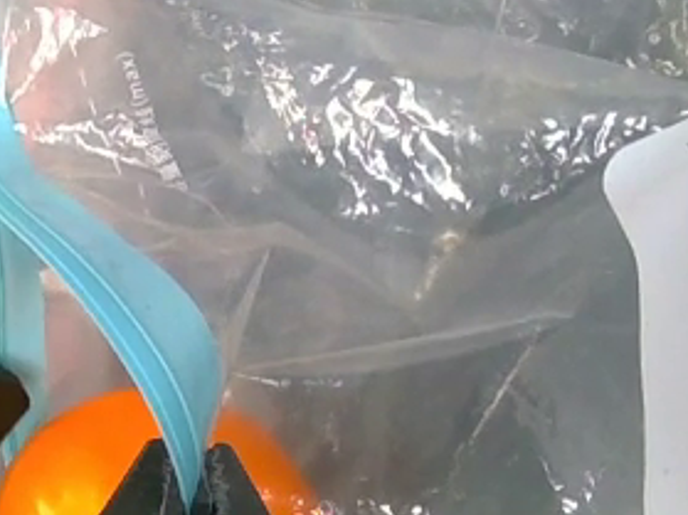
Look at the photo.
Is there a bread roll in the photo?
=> No, there isn't one.
Measure how much further back the surface at (580, 464) is relative to the orange at (70, 489). Use a full sentence.
=> The front-to-back separation from the orange at (70, 489) back to the surface at (580, 464) is 8.8 centimeters.
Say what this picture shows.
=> A close view of clear crinkled plastic with a light blue strip along it, a round orange object at the lower left and a white shape at the right.
what depth is the surface at (398, 139) at
Use a full sentence.
=> The camera is separated from the surface at (398, 139) by 29.7 centimeters.
In this picture, how far from the camera is the surface at (247, 92)? Use a full sentence.
=> The distance between the camera and the surface at (247, 92) comes out to 31.6 centimeters.
Not the pixel distance, the real one: how far is the surface at (398, 139) from the orange at (70, 489)? Use a full sentence.
=> A string stretched from the surface at (398, 139) to the orange at (70, 489) would measure 15.3 centimeters.
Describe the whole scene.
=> Clear, wrinkled plastic that looks like a bag fills most of the view, with shiny reflections and some faint white printing. A light blue strip curves down the left side to dark gripper tips at the bottom, in front of a smooth, round orange object. A plain white shape runs along the right edge.
